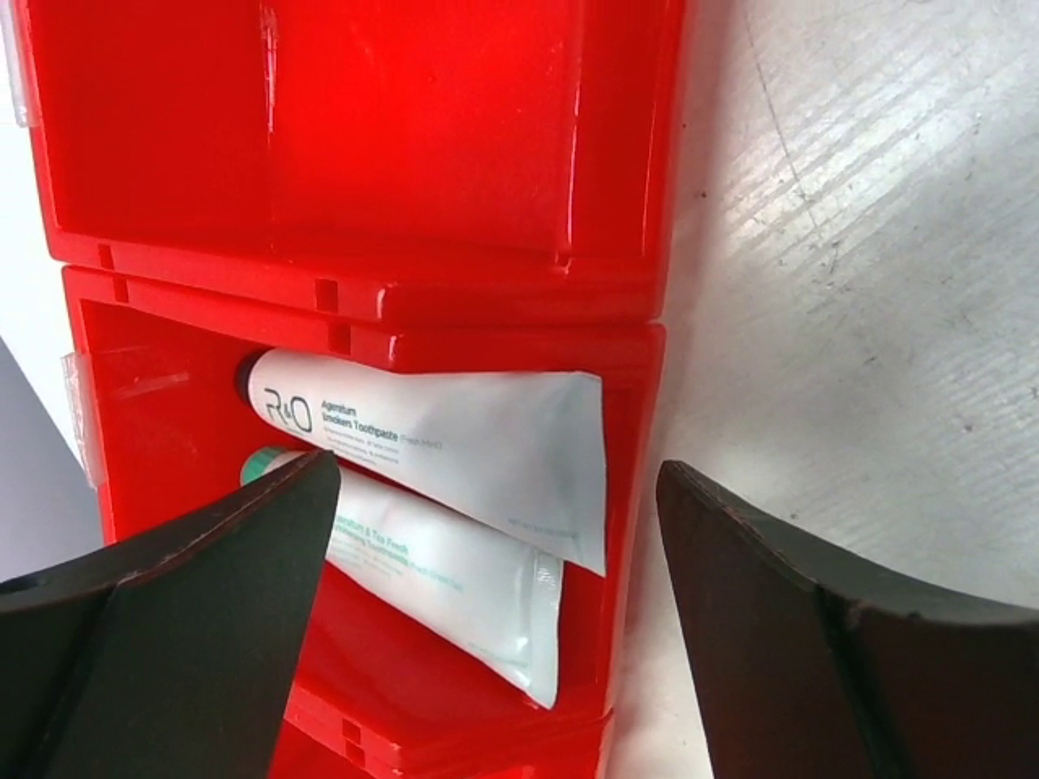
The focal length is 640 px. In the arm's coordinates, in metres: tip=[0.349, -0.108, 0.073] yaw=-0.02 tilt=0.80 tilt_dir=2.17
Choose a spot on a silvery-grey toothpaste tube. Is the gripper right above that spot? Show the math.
Silvery-grey toothpaste tube: pixel (504, 447)
Going straight down, the gripper lands at: (513, 459)
Gap right in the picture ≈ -0.003 m
Gap up in the picture ≈ 0.002 m
Picture right, in the arm's axes = (cos(yaw), sin(yaw)) = (cos(-0.02), sin(-0.02)) = (1.000, -0.020)
Picture up, in the arm's axes = (-sin(yaw), cos(yaw)) = (0.020, 1.000)
Move = gap right * picture right + gap up * picture up = -0.003 * (1.000, -0.020) + 0.002 * (0.020, 1.000) = (-0.003, 0.002) m
Goal = tip + move = (0.349, -0.108) + (-0.003, 0.002) = (0.346, -0.106) m
Distance to move = sqrt((-0.003)^2 + 0.002^2) = 0.004 m
Lined up (within 0.02 m)? 0.004 < 0.02, so yes
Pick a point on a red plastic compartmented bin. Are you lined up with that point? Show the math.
Red plastic compartmented bin: pixel (406, 185)
Going straight down, the gripper lands at: (513, 459)
Gap right in the picture ≈ -0.071 m
Gap up in the picture ≈ 0.068 m
Picture right, in the arm's axes = (cos(yaw), sin(yaw)) = (cos(-0.02), sin(-0.02)) = (1.000, -0.020)
Picture up, in the arm's axes = (-sin(yaw), cos(yaw)) = (0.020, 1.000)
Move = gap right * picture right + gap up * picture up = -0.071 * (1.000, -0.020) + 0.068 * (0.020, 1.000) = (-0.070, 0.069) m
Goal = tip + move = (0.349, -0.108) + (-0.070, 0.069) = (0.279, -0.039) m
Distance to move = sqrt((-0.070)^2 + 0.069^2) = 0.098 m
Lined up (within 0.02 m)? 0.098 >= 0.02, so no
